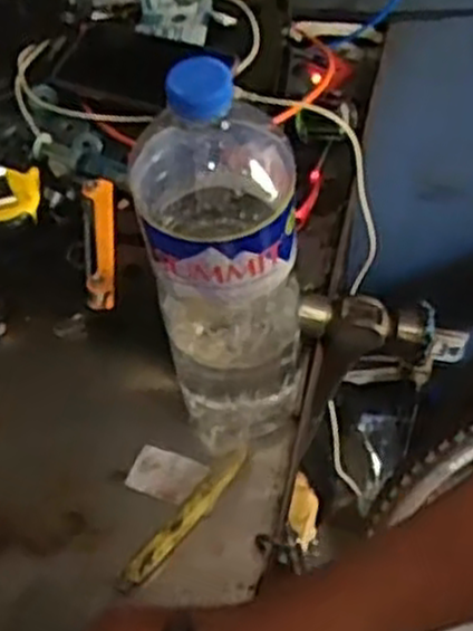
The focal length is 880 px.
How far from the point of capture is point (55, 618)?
0.589 meters

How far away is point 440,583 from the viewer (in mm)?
404

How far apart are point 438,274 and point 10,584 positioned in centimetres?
74.9

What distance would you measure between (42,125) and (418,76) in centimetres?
41.2

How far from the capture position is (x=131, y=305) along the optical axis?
0.688 meters

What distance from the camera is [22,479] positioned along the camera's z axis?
652mm

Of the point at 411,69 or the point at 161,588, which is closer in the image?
the point at 161,588

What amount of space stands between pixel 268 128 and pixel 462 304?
2.611 feet

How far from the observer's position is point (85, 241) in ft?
2.201

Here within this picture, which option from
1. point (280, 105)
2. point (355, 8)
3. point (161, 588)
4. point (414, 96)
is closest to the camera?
point (161, 588)

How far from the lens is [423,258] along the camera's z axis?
45.05 inches

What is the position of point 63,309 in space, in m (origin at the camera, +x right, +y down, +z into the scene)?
(-0.140, -0.004, 0.707)

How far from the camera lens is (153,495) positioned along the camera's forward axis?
0.631m

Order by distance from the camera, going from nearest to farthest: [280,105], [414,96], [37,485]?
[37,485] < [280,105] < [414,96]

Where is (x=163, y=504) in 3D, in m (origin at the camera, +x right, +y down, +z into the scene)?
(-0.052, 0.135, 0.626)

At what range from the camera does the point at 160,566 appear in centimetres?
59.1

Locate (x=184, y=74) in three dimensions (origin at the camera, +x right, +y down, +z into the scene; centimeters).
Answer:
(-2.4, -11.2, 41.5)

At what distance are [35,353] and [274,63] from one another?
325 millimetres

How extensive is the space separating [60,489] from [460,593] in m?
0.336

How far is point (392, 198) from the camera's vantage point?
1.074 metres

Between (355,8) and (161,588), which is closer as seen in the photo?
(161,588)

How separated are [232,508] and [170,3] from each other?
457 millimetres

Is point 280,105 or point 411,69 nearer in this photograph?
point 280,105
